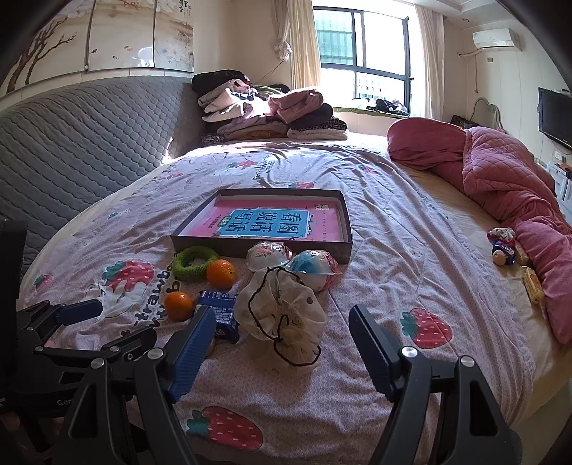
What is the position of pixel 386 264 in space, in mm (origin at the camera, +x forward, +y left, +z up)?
(311, -158, -22)

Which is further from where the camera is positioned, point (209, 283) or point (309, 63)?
point (309, 63)

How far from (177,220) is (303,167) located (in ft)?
1.482

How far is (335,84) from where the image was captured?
101.93 inches

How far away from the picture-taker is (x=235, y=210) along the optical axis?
1.571 ft

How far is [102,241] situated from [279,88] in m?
2.699

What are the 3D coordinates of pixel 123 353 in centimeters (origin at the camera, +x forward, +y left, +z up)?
(10.3, 10.5, -6.7)

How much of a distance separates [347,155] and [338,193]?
43.2cm

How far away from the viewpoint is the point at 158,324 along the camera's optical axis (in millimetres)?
233

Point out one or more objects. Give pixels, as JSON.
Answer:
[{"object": "grey padded headboard", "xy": [89, 143]}, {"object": "pink quilt", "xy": [501, 179]}, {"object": "mesh bag", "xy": [279, 322]}]

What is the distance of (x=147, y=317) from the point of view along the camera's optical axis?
0.245 m

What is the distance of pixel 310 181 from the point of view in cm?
60.9

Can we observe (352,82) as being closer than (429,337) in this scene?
No

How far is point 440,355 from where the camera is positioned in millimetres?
180

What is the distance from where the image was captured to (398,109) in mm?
2302

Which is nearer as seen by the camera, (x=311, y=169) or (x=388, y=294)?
(x=388, y=294)

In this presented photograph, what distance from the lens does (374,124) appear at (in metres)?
2.372

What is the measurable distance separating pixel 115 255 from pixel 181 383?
411 millimetres
